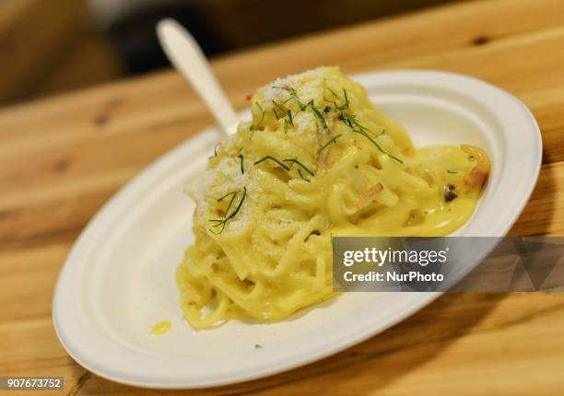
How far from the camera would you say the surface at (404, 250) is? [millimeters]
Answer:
375 mm
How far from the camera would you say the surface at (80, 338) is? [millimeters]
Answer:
372 mm
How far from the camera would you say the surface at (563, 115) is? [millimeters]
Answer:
414 mm
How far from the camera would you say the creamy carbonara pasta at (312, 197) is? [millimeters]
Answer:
384 mm
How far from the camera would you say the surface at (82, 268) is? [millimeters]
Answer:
425 mm
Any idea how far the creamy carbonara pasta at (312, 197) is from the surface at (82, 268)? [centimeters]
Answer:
11.9 cm
